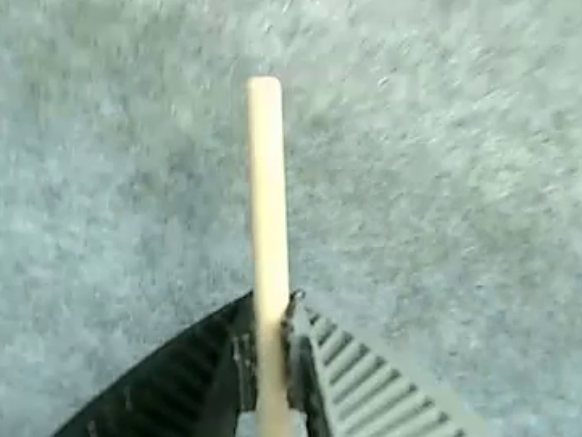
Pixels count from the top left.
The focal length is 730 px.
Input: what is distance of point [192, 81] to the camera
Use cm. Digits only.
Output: 14.2
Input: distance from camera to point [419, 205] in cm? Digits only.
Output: 15.4
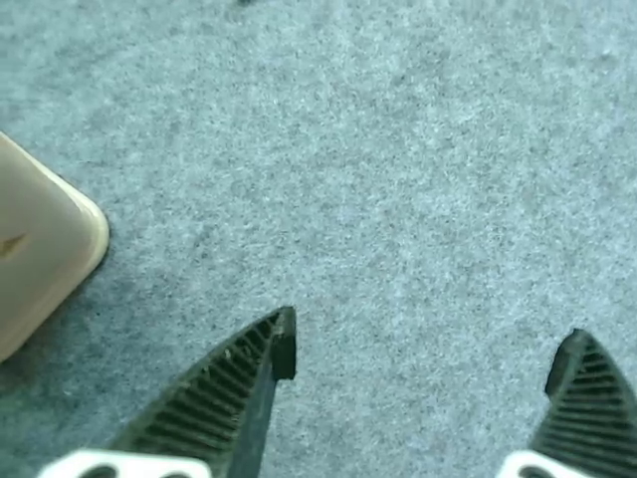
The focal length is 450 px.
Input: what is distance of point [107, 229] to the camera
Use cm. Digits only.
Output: 17.7
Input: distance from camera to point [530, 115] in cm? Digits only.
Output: 21.8
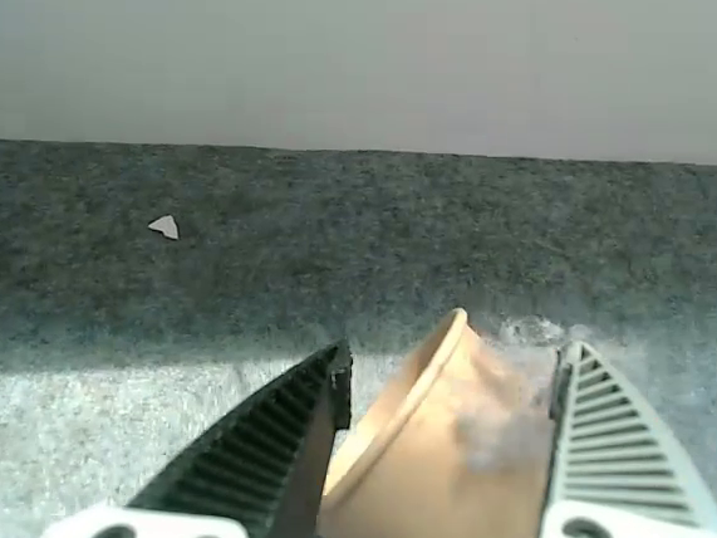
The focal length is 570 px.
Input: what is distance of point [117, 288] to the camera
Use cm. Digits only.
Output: 20.2
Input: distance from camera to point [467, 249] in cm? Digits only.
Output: 24.7
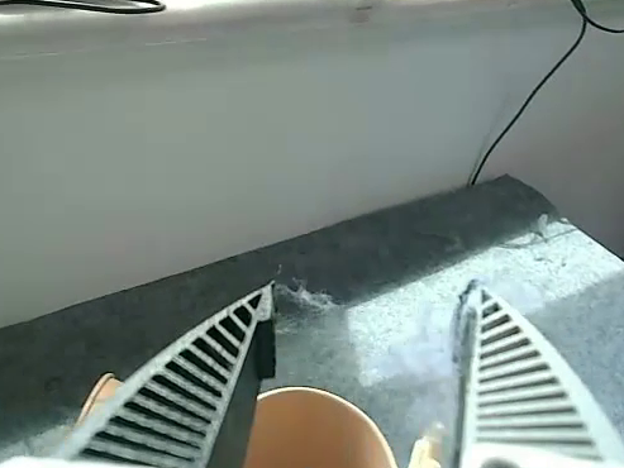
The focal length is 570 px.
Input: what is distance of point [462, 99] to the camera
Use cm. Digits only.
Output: 60.5
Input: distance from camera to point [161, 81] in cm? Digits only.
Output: 39.6
